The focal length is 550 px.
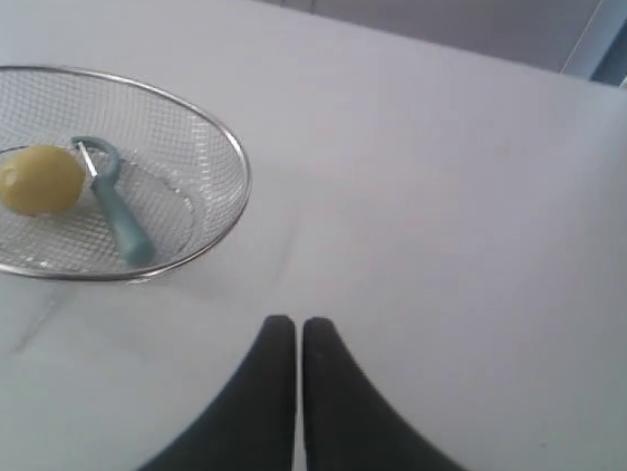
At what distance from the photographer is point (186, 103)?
0.487 metres

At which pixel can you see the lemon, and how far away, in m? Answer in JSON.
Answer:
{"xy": [37, 179], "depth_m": 0.428}

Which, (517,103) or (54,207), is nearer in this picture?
(54,207)

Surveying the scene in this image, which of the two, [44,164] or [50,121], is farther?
[50,121]

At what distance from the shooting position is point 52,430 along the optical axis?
14.52 inches

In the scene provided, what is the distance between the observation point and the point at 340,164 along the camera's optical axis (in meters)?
0.560

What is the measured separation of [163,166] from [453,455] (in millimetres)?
346

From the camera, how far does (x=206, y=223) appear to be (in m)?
0.484

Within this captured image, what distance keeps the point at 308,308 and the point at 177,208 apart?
0.499 feet

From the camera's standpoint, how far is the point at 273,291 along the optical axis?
0.458 meters

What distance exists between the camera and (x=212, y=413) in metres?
0.080

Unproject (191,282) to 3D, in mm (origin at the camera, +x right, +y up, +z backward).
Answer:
(-101, -39, -452)

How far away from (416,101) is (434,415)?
0.368m

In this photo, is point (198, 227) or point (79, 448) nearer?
point (79, 448)

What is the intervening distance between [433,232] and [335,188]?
4.04 inches

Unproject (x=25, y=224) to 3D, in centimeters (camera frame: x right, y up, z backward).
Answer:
(-24.5, 0.9, -46.4)

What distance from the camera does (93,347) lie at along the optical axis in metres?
0.407

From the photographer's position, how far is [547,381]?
43.9 centimetres
